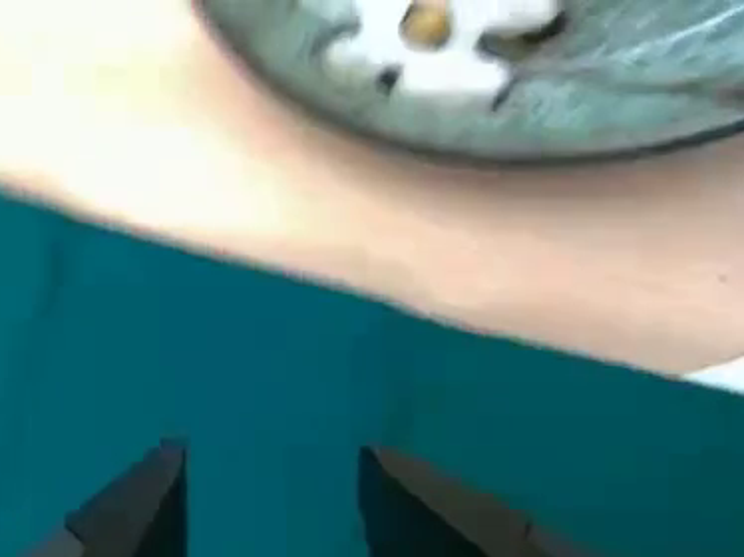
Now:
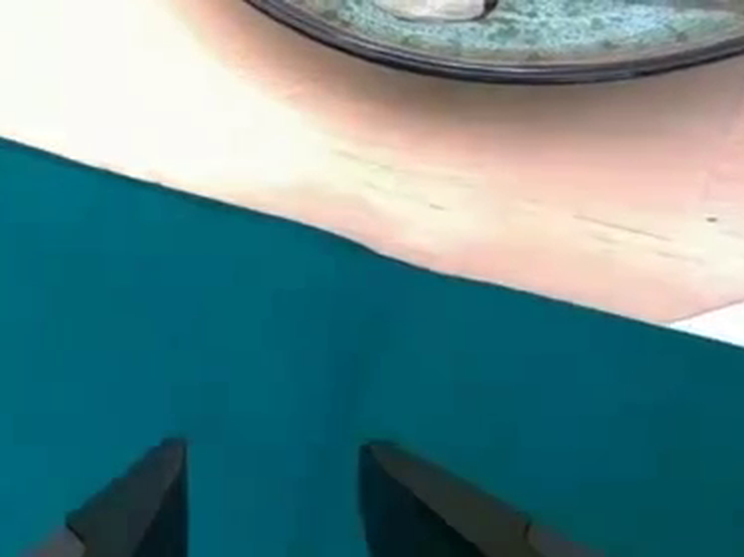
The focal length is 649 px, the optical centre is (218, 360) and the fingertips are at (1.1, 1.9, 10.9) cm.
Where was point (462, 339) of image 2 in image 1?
[487, 390]
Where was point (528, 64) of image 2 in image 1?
[537, 151]
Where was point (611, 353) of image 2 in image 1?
[629, 401]
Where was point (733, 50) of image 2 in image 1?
[726, 131]
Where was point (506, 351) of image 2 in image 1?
[529, 400]
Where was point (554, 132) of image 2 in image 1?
[572, 202]
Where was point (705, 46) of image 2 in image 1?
[697, 131]
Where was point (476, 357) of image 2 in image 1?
[501, 406]
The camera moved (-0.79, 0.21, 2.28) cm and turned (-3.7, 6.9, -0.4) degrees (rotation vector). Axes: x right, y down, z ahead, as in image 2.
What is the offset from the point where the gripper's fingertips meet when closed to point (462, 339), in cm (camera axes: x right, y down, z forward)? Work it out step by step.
Same point in image 1: (487, 390)
Lens distortion: small
Corrected for the turn = (487, 390) rotated by (3.7, -6.9, 0.4) degrees = (399, 349)
Disparity in x = 399 - 462 = -63 px
Pixels from centre = 399 - 218 = 181 px
Depth = (focal length * move right - pixels from centre * move ahead) / disparity = (649 * (-0.79) - 181 * 2.28) / (-63) = (-512.71 - 412.68) / (-63) = -925.39 / (-63) = 14.7 cm
Right of the camera = (x - centre x) * depth / focal length = (462 - 218) * 14.7 / 649 = 5.5 cm
Down from the camera = (y - centre y) * depth / focal length = (339 - 360) * 14.7 / 649 = -0.5 cm
Offset = (right, down, depth) - fingertips = (5.5, -0.5, 14.7) - (1.1, 1.9, 10.9) = (4.4, -2.4, 3.8) cm
Between the fingers? no
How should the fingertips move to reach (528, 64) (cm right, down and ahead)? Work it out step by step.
Same point in image 1: (537, 151)
Lens distortion: small
Corrected for the turn = (537, 151) rotated by (3.7, -6.9, 0.4) degrees = (452, 117)
Disparity in x = 452 - 528 = -76 px
Pixels from centre = 452 - 218 = 234 px
Depth = (focal length * move right - pixels from centre * move ahead) / disparity = (649 * (-0.79) - 234 * 2.28) / (-76) = (-512.71 - 533.52) / (-76) = -1046.23 / (-76) = 13.8 cm
Right of the camera: about 6.7 cm
Down from the camera: about -6.4 cm
Offset = (right, down, depth) - fingertips = (6.7, -6.4, 13.8) - (1.1, 1.9, 10.9) = (5.6, -8.3, 2.9) cm
Between the fingers? no
